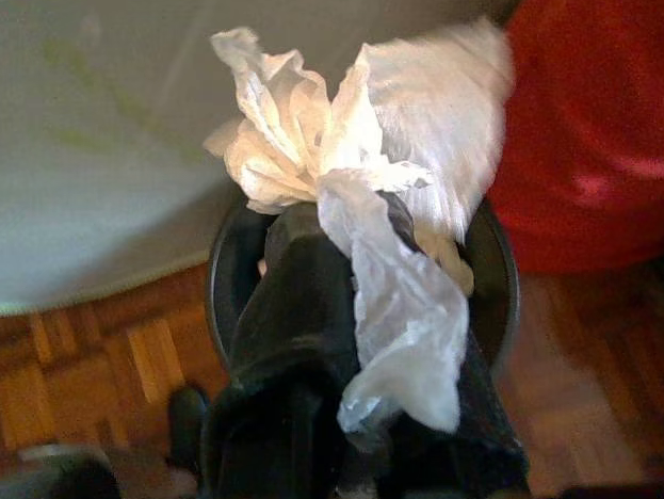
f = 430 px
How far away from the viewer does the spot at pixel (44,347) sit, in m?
approximately 0.726 meters
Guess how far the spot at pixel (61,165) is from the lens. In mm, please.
approximately 306 millimeters
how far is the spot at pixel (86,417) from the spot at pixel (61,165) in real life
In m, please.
approximately 0.560 meters
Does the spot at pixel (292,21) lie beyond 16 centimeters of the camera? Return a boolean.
true
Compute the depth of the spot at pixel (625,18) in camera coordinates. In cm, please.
approximately 18.4 centimeters
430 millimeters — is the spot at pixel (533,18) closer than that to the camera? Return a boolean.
true
